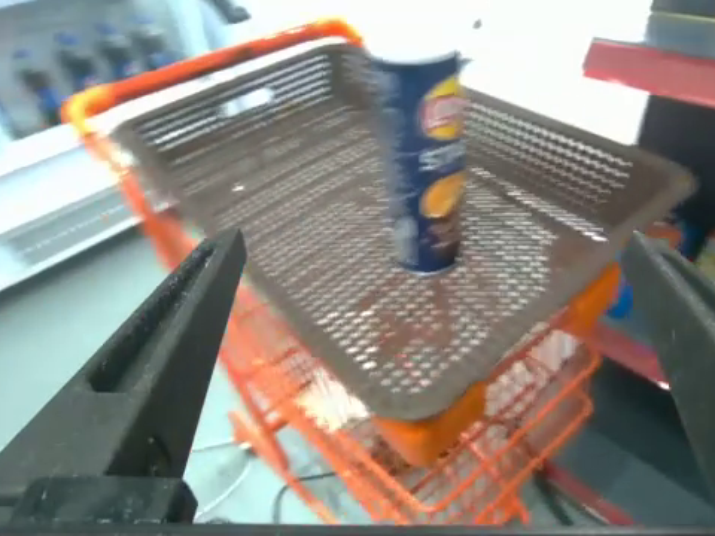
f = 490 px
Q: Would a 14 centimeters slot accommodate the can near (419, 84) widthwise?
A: Yes.
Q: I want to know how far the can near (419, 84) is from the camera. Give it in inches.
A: 13.0 inches.
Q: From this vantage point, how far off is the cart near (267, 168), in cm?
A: 61.1 centimeters.
